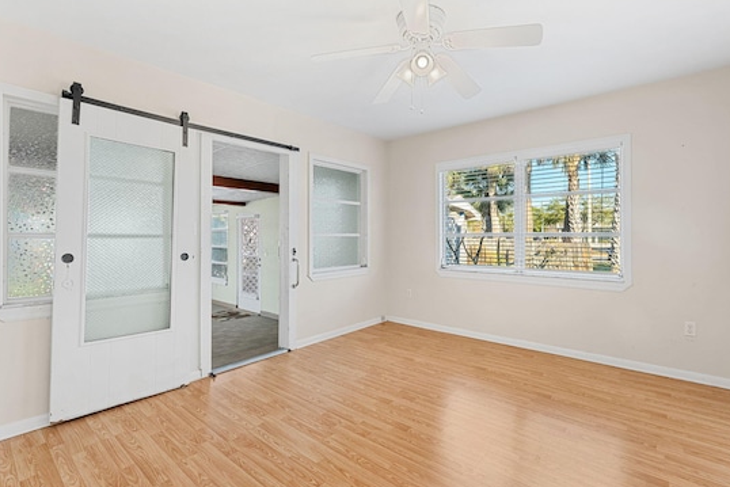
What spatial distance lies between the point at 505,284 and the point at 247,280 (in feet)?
15.0

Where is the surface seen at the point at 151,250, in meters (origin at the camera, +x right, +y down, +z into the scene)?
(-1.75, 0.06, 2.96)

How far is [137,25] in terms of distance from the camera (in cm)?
237

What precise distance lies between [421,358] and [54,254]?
312 cm

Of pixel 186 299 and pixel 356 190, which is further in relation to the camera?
pixel 356 190

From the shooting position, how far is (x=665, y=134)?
10.1 ft

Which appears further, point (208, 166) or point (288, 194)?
point (288, 194)

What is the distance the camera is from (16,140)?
2.44 meters

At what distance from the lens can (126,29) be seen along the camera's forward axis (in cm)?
241

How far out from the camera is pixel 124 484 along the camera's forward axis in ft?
6.03

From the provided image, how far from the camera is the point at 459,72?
2.19 meters

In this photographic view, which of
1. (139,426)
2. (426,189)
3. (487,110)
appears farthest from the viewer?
(426,189)

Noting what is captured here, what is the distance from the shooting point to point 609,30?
2.32 m

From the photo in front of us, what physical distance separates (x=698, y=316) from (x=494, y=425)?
2.16 meters

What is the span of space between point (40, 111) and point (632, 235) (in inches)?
193

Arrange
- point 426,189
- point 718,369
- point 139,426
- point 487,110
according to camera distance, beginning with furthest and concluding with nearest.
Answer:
point 426,189, point 487,110, point 718,369, point 139,426

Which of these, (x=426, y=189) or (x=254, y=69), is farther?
(x=426, y=189)

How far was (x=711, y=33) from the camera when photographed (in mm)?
2327

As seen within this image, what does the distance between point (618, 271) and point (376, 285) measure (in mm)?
2885

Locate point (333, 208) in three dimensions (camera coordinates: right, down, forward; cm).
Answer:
(-41, -46, 464)

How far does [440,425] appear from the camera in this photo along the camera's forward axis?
2.34m

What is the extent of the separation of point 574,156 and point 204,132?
3.68 meters

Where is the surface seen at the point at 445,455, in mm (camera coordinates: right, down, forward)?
(467, 1215, 2016)
